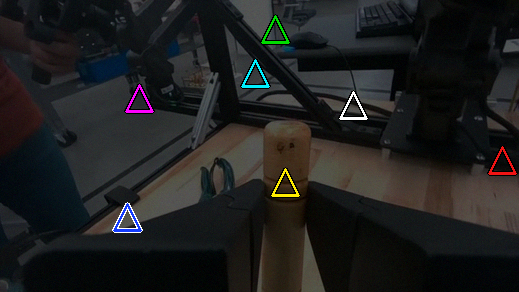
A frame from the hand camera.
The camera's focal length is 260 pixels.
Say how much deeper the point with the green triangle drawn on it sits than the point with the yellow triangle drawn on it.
Just about 4.255 m.
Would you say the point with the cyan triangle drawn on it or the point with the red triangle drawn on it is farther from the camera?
The point with the cyan triangle drawn on it lies farther out.
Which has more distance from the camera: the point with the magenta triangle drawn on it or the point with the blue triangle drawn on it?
The point with the magenta triangle drawn on it is more distant.
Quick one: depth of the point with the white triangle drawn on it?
Roughly 0.536 m.
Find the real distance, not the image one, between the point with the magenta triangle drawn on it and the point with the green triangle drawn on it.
It comes to 2.447 m.
